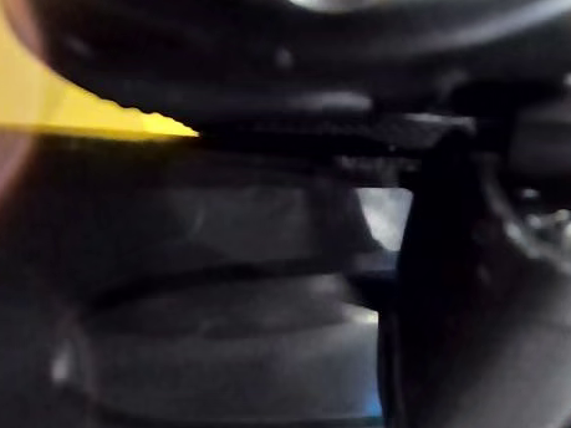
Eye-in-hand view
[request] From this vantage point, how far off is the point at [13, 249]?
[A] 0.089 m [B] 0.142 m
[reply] A
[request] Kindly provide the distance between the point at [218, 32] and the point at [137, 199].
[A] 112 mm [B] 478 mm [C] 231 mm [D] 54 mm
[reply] D
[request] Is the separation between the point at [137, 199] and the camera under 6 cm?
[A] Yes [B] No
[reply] B
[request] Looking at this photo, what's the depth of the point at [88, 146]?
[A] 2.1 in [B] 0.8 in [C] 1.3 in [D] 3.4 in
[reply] D
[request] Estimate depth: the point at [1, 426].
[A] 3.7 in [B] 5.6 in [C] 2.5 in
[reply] A
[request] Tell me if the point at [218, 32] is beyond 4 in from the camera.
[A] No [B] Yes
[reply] A
